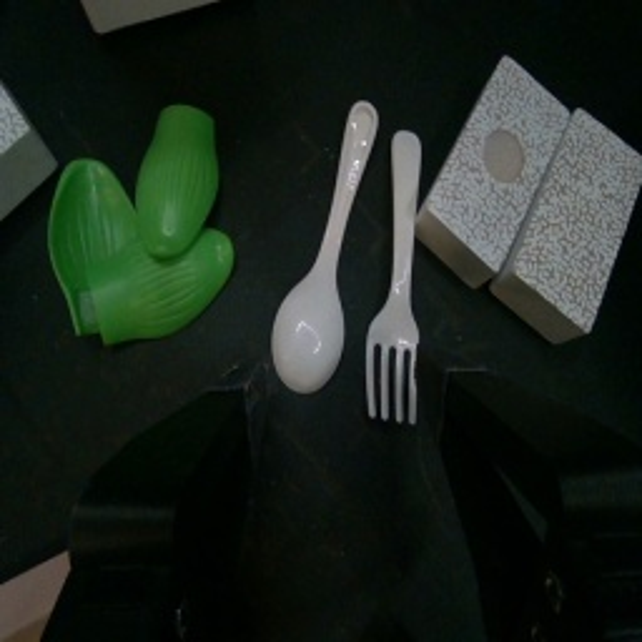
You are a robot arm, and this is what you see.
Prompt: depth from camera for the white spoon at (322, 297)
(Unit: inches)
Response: Relative to the camera, the white spoon at (322, 297) sits at a depth of 6.6 inches.

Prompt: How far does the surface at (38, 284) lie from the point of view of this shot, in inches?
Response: The camera sees the surface at (38, 284) at a depth of 6.7 inches.

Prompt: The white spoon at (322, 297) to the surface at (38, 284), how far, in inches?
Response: The white spoon at (322, 297) and the surface at (38, 284) are 4.8 inches apart.

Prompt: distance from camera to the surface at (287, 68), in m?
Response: The surface at (287, 68) appears at a camera distance of 0.196 metres.

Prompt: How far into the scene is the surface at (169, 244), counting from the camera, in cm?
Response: In camera coordinates, the surface at (169, 244) has a depth of 15.9 centimetres.

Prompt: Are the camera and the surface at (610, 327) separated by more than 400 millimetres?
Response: No

